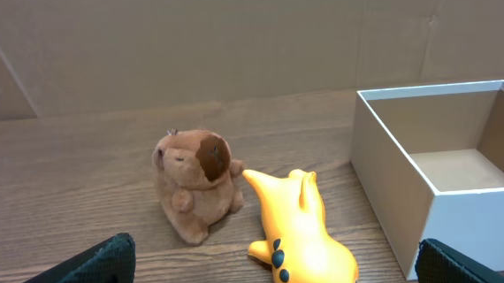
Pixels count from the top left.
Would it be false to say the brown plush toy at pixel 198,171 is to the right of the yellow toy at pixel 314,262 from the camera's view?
yes
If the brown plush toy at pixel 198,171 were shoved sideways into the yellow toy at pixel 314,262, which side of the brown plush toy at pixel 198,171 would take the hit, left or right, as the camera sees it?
right
